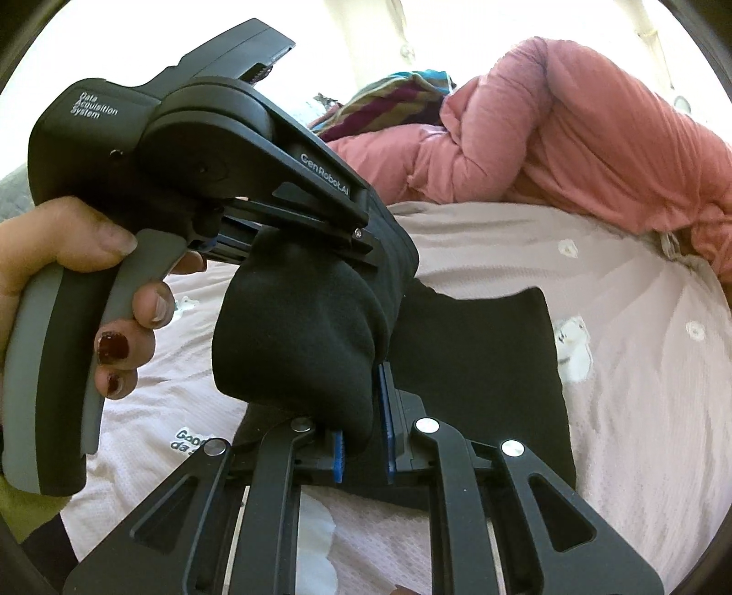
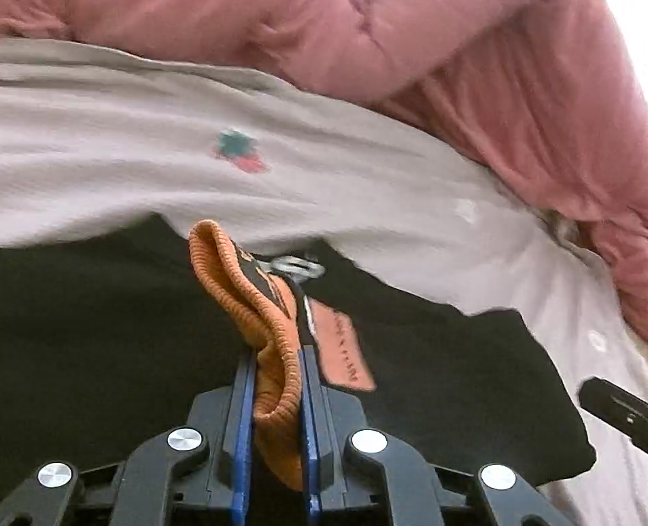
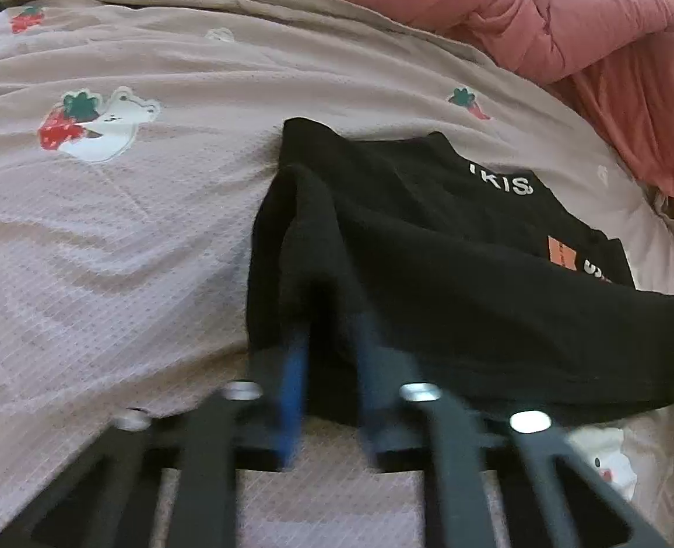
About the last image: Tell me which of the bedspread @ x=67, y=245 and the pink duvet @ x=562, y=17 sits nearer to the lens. bedspread
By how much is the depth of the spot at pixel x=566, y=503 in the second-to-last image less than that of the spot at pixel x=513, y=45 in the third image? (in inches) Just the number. 6.7
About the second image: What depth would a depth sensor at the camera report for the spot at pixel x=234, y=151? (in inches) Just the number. 15.0
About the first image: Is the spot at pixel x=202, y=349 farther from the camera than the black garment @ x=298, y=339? Yes
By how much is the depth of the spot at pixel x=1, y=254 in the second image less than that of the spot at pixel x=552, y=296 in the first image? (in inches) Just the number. 2.9
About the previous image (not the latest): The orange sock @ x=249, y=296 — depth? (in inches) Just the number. 4.9
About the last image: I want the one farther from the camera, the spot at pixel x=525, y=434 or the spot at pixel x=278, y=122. spot at pixel x=278, y=122
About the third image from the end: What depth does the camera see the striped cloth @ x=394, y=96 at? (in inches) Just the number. 20.1
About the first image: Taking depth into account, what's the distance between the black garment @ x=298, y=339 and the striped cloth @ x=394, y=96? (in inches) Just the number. 25.3
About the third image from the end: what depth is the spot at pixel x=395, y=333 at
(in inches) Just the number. 10.6
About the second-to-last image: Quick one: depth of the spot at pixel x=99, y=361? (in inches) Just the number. 7.4
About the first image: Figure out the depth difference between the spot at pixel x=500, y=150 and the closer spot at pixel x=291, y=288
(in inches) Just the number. 12.0
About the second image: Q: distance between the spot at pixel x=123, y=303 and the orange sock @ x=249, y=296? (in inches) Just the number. 5.1
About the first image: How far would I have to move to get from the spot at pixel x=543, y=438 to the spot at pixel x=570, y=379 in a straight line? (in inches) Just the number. 3.2
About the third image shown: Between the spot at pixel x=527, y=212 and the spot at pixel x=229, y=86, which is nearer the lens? spot at pixel x=229, y=86
